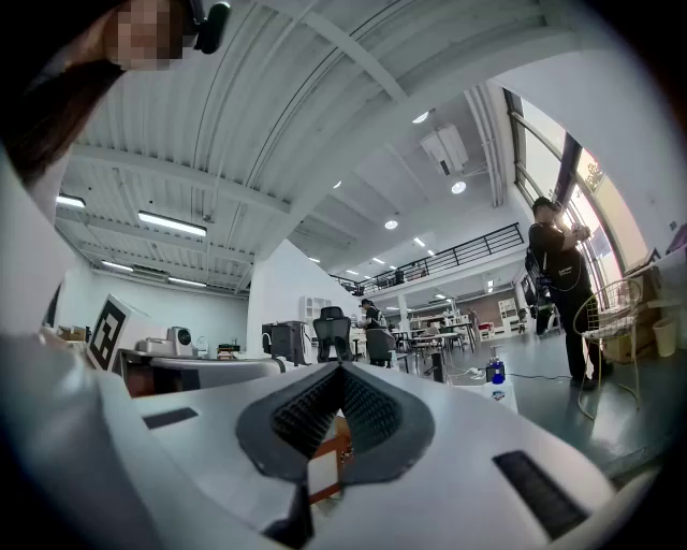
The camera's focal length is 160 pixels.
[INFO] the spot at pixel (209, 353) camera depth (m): 4.0
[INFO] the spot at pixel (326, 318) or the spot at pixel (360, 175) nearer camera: spot at pixel (326, 318)
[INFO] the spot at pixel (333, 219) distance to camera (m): 6.9
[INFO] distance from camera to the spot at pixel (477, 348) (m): 3.2
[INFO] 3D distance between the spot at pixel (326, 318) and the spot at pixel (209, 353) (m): 4.7
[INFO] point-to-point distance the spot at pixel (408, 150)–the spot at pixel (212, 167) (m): 4.9
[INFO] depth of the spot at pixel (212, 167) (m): 1.4
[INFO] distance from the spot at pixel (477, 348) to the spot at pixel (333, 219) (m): 6.9
